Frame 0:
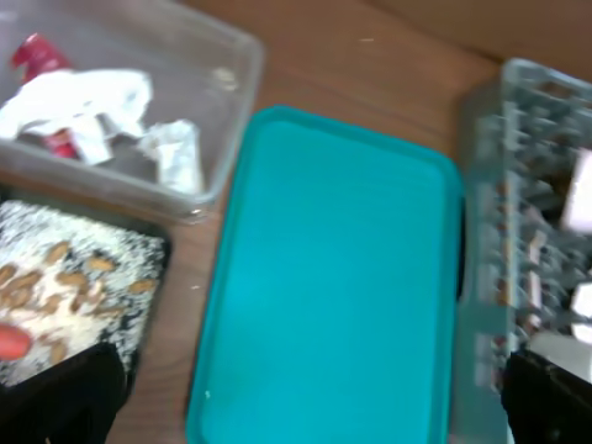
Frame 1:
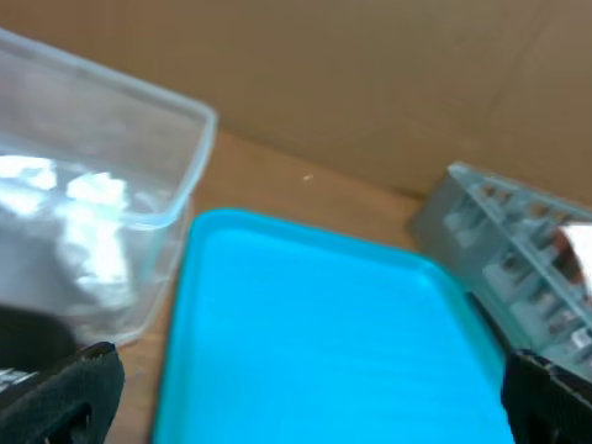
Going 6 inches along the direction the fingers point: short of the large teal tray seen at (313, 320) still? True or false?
true
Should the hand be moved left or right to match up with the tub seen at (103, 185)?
left
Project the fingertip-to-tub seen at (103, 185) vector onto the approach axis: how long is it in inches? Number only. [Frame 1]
6.9
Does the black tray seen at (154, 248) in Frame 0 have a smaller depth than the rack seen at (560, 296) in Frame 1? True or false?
false
